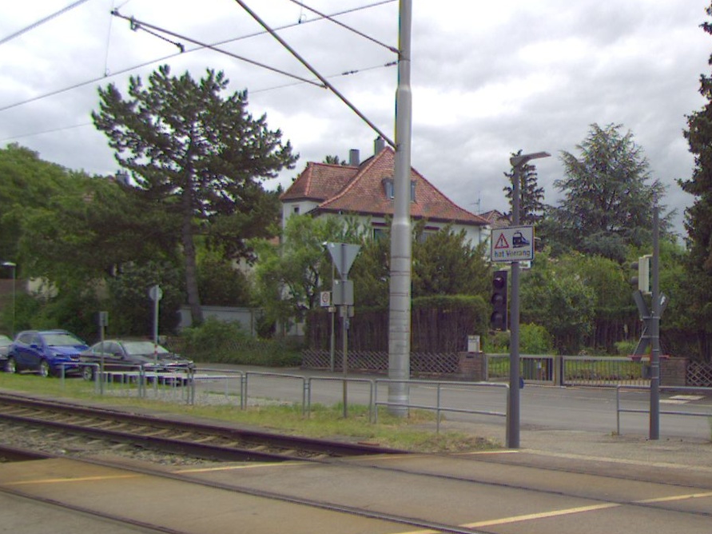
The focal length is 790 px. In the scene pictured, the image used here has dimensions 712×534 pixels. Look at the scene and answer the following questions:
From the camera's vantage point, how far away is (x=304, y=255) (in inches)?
1428

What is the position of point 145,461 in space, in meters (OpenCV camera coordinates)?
(-2.26, 2.05, 9.03)

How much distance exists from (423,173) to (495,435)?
32.6 m

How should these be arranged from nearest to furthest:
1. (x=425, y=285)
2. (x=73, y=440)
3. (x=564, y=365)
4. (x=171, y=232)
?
(x=73, y=440)
(x=564, y=365)
(x=425, y=285)
(x=171, y=232)

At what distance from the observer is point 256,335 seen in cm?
4048

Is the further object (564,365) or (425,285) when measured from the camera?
(425,285)

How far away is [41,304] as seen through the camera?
164 feet

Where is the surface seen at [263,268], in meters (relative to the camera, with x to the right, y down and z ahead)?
(-3.82, 0.12, 35.23)

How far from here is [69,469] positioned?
8464 mm

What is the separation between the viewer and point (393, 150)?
1684 cm

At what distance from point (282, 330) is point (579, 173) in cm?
2194

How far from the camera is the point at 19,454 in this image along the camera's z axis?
943 cm

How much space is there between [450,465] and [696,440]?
497cm

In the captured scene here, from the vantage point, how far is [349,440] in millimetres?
11168

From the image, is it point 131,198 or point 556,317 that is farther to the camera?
point 131,198

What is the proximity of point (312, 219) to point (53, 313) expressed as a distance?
803 inches

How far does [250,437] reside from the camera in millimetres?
12418

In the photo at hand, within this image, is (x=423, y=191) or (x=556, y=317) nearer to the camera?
(x=556, y=317)

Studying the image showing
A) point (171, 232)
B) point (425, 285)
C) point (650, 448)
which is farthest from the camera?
point (171, 232)

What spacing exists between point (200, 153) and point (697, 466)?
3781cm

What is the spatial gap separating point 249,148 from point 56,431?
33756mm

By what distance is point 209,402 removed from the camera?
60.2ft

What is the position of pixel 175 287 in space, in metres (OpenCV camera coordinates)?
(-8.89, 1.05, 42.24)
